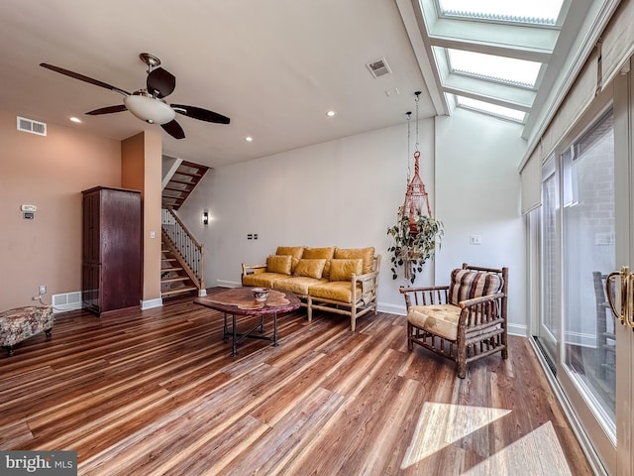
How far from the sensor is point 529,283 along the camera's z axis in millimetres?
3197

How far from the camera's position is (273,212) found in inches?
221

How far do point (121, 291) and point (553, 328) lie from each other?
233 inches

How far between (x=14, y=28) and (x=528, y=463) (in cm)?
495

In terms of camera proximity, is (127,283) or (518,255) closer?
(518,255)

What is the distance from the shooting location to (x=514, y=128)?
10.8ft

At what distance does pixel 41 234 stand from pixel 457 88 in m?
6.36

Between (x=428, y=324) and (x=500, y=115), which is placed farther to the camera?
(x=500, y=115)

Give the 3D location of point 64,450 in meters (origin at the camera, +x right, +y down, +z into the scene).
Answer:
(-1.46, 1.23, 1.50)

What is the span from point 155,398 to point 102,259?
10.3 ft

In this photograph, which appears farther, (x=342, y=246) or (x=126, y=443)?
(x=342, y=246)

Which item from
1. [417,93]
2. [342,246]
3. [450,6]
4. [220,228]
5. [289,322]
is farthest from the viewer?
[220,228]

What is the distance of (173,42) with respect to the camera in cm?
240

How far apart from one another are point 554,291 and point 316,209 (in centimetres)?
356

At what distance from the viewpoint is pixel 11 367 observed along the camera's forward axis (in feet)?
8.07

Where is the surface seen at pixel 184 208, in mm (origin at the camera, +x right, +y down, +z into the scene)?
(-3793, -838, 7430)

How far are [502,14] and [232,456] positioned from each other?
11.2 ft

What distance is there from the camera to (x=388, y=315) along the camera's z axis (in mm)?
4117

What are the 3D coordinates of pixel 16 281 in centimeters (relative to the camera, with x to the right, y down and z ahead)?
(-457, 66, 394)

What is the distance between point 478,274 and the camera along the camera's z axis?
2.82 meters

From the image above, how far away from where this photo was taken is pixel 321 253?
15.2 feet

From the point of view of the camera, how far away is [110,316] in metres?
4.08

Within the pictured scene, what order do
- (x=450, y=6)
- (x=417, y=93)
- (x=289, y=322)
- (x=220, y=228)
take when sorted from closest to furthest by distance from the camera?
(x=450, y=6)
(x=417, y=93)
(x=289, y=322)
(x=220, y=228)
